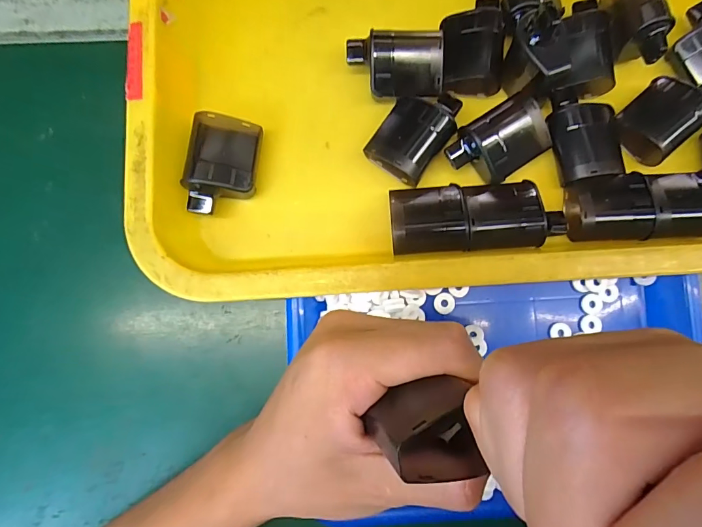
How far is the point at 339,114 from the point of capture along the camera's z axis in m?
0.251

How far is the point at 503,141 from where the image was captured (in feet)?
0.711

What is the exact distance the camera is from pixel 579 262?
0.194 m

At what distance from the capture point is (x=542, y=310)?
25.4cm

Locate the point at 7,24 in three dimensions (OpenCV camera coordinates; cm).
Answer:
(-23.9, -16.8, 31.4)

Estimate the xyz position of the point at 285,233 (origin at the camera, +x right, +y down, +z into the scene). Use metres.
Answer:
(-0.038, -0.018, 0.247)

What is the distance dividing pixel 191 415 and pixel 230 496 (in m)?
0.118

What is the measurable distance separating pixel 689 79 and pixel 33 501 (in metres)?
0.478

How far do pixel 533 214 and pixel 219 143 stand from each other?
176 mm

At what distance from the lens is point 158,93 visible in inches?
9.18

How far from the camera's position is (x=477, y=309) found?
0.257 meters

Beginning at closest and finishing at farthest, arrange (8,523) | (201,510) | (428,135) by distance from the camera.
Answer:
(201,510)
(428,135)
(8,523)

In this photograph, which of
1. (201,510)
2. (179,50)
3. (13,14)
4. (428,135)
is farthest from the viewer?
(13,14)

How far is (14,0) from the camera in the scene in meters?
0.316

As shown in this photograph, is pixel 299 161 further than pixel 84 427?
No

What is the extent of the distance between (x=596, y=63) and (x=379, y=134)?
134 mm

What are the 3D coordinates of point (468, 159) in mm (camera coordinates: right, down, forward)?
(67, -59, 224)

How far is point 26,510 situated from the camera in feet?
0.902

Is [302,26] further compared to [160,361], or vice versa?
[160,361]

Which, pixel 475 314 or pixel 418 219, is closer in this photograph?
pixel 418 219

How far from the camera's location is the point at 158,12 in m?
0.239

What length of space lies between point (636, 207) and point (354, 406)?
18.4cm

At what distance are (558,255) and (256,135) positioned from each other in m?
0.179
